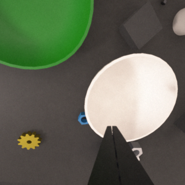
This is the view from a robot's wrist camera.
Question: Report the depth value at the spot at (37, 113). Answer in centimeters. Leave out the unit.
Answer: 18.7

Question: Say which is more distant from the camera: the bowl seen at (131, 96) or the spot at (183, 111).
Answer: spot at (183, 111)

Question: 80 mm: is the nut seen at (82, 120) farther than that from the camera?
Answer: yes

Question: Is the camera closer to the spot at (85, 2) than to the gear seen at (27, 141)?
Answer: yes

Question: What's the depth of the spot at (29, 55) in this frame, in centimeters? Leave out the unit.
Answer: 13.9

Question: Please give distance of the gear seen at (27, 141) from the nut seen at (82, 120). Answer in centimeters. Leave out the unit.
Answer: 10.1

